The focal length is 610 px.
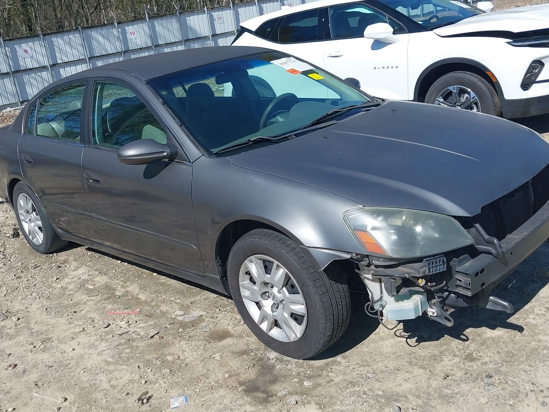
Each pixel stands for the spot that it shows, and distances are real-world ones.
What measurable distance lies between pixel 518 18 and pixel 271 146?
4181mm

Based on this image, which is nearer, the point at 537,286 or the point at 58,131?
the point at 537,286

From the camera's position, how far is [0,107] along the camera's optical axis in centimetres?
1731

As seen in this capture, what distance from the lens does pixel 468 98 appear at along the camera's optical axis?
681 cm

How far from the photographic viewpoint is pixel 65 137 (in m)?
4.82

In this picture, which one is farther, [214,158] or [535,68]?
[535,68]

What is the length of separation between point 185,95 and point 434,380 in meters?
2.35

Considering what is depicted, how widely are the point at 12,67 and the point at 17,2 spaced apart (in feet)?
16.9

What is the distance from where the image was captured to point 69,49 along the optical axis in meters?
18.5

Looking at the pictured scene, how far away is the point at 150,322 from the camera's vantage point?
14.0 ft

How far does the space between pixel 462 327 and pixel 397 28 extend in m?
4.53

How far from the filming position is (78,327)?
14.3 ft

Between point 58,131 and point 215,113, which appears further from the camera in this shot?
point 58,131

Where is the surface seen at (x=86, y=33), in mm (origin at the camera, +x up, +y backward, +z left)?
(5365, -18699, 5835)

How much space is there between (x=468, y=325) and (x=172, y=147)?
2085 millimetres

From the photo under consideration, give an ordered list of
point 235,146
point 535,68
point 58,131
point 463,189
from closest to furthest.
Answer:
point 463,189, point 235,146, point 58,131, point 535,68

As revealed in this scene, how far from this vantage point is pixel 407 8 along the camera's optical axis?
749cm

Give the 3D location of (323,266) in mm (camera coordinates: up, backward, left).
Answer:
(-307, -3132, -248)

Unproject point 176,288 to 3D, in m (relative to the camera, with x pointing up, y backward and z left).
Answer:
(-0.64, -4.71, 0.76)

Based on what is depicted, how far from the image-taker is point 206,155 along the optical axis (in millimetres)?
3739

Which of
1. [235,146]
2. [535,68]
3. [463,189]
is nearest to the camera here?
[463,189]

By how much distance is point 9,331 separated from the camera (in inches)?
174

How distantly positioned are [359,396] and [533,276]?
1.61m
